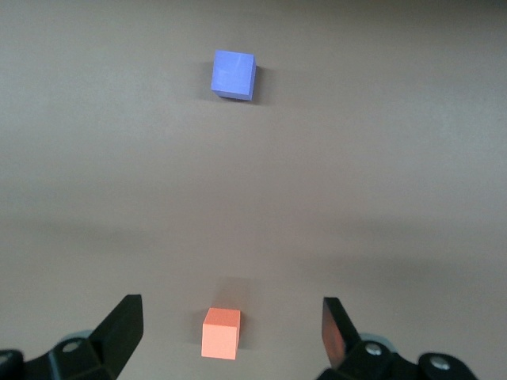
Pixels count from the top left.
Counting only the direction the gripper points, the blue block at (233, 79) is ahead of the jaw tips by 0.332 m.
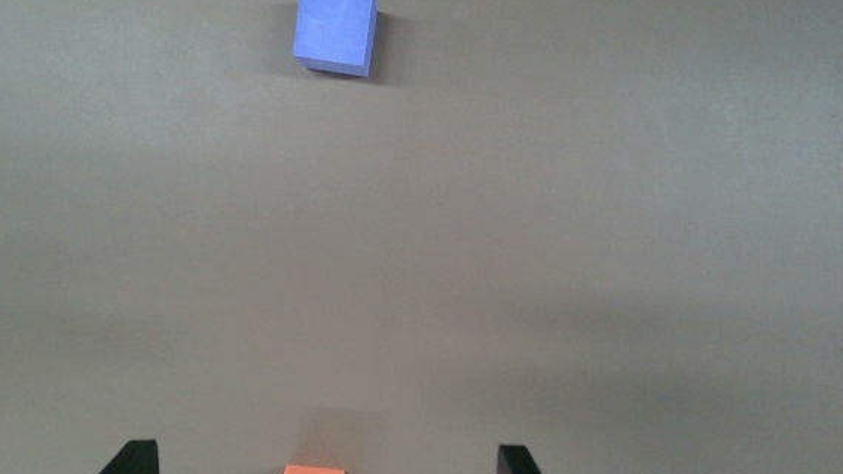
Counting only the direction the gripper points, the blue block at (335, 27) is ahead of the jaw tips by 0.332 m.
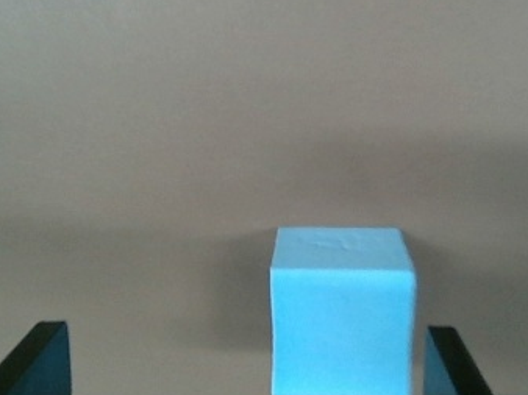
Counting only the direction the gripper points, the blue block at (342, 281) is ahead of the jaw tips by 0.084 m.
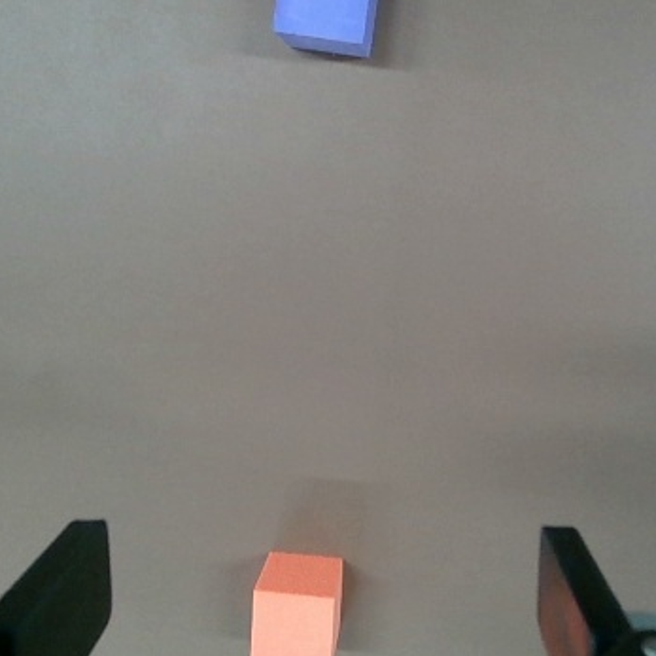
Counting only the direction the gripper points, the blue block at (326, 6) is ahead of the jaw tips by 0.332 m.
